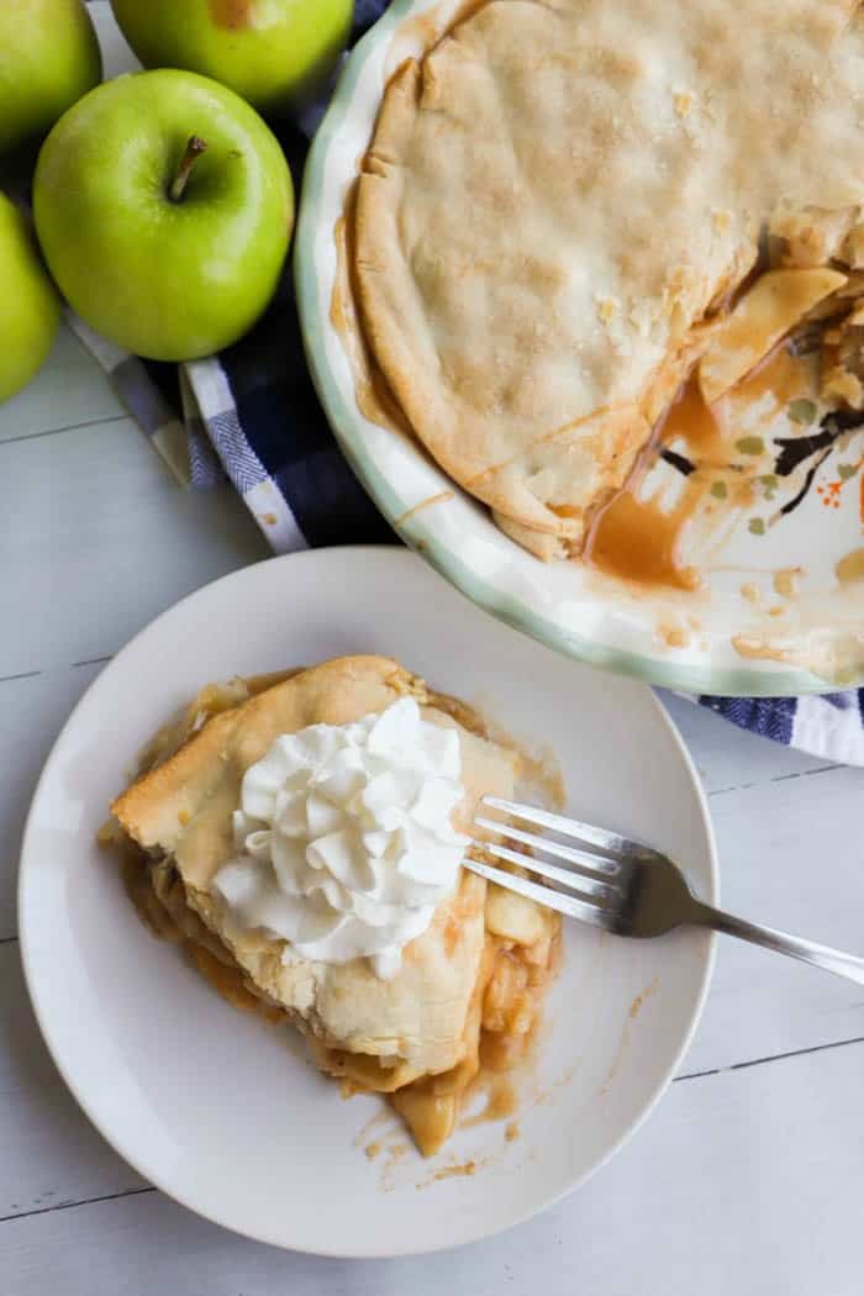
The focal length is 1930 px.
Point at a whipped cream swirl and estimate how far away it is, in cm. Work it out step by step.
Pixel: (347, 837)
Edges: (283, 959), (425, 721)
Size in pixels = √((425 − 283)² + (959 − 721)²) = 277 px
Physical size ≈ 7.5 cm
Depth = focal length × physical size ÷ size in pixels = 1930 × 7.5 ÷ 277 = 52.3 cm
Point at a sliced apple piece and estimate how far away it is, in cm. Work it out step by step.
Pixel: (762, 325)
Edges: (700, 384), (823, 267)
Size in pixels = √((823 − 700)² + (384 − 267)²) = 170 px
Physical size ≈ 5.2 cm
Depth = focal length × physical size ÷ size in pixels = 1930 × 5.2 ÷ 170 = 59.0 cm
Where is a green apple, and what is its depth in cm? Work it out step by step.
Pixel: (163, 211)
Edges: (137, 74), (191, 357)
Size in pixels = √((191 − 137)² + (357 − 74)²) = 288 px
Physical size ≈ 7.9 cm
Depth = focal length × physical size ÷ size in pixels = 1930 × 7.9 ÷ 288 = 52.9 cm
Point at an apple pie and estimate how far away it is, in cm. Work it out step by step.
Pixel: (344, 875)
Edges: (201, 693), (493, 1069)
Size in pixels = √((493 − 201)² + (1069 − 693)²) = 476 px
Physical size ≈ 13.2 cm
Depth = focal length × physical size ÷ size in pixels = 1930 × 13.2 ÷ 476 = 53.5 cm
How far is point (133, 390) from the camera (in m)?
0.590
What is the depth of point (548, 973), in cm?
55.6
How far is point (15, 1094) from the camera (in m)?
0.563
